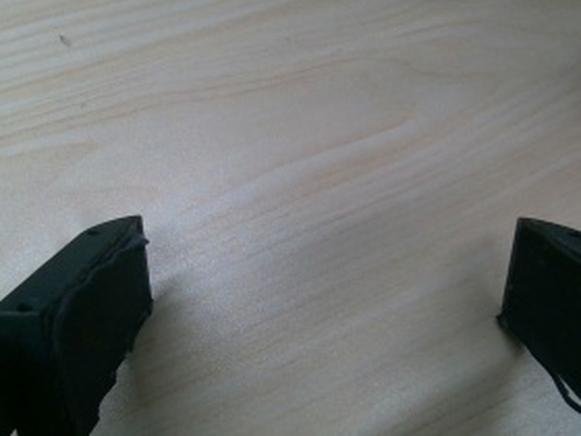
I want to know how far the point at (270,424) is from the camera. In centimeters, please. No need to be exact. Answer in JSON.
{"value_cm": 9}
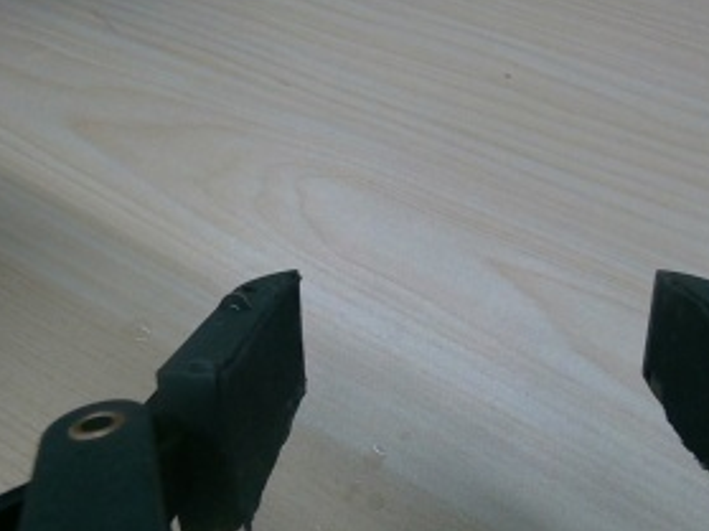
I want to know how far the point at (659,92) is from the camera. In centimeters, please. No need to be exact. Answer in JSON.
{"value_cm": 21}
